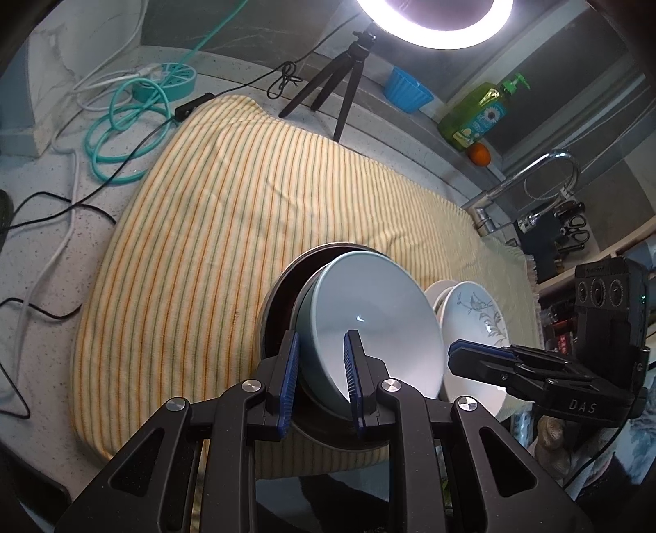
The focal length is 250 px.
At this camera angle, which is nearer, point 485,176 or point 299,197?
point 299,197

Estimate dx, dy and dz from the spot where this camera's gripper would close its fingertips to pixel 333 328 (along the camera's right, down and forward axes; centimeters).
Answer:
(0.6, -0.2, 1.5)

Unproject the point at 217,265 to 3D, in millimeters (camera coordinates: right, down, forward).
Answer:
(-91, -6, 199)

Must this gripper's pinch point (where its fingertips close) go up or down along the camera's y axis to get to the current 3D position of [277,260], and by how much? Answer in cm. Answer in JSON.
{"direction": "up", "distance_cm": 4.6}

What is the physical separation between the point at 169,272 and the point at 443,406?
0.663 feet

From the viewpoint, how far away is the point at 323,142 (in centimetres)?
34.1

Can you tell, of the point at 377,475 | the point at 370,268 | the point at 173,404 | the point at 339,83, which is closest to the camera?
the point at 173,404

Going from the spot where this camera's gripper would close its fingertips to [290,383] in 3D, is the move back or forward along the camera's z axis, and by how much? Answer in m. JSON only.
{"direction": "back", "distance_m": 0.043}

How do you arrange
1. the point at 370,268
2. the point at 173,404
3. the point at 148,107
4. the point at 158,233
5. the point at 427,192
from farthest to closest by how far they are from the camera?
the point at 427,192
the point at 148,107
the point at 158,233
the point at 370,268
the point at 173,404

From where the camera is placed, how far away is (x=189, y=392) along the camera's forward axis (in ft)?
0.499

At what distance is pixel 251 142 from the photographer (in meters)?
0.269

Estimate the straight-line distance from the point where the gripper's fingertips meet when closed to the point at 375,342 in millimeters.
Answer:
51

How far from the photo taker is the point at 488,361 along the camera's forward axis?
130 millimetres

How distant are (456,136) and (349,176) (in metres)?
0.376

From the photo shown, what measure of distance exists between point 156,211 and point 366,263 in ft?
0.616

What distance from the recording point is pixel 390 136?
1.586ft

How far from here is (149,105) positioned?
0.780 ft

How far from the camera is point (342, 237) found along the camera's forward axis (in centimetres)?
27.6

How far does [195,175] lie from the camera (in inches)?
8.51

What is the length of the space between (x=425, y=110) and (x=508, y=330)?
56.5cm

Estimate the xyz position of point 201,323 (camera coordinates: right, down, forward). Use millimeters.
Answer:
(-96, 39, 176)

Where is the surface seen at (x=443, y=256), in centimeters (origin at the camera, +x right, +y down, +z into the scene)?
(18.7, -2.5, 36.3)

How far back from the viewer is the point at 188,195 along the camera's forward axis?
0.677ft

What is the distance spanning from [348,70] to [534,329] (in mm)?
734

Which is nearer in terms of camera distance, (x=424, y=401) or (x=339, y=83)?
(x=424, y=401)

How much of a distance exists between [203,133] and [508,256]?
70.7 centimetres

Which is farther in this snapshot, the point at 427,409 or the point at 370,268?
the point at 370,268
